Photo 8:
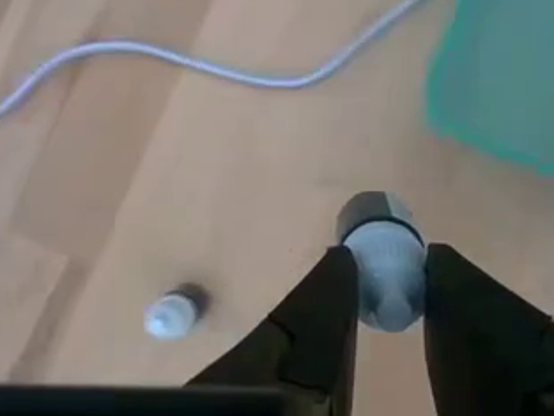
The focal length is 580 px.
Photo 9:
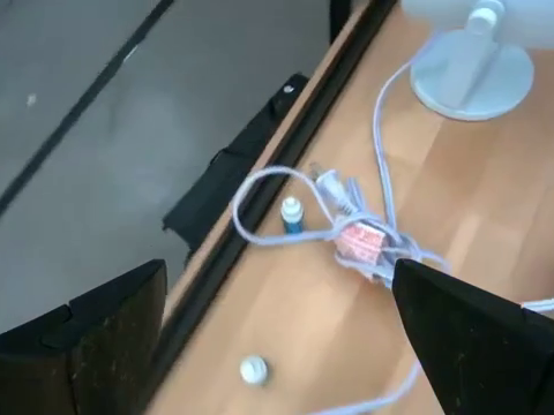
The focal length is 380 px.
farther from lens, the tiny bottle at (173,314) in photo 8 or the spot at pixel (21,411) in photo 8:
the tiny bottle at (173,314) in photo 8
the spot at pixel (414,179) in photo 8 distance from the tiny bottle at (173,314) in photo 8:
0.124 meters
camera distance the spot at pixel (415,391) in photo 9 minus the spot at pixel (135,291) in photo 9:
0.191 meters
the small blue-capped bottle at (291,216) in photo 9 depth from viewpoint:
0.304 meters
